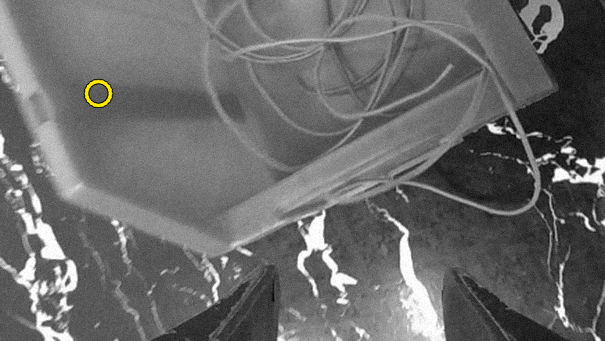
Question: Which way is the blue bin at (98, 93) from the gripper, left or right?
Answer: Left

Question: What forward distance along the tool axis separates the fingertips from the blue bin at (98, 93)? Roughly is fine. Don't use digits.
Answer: Eight centimetres

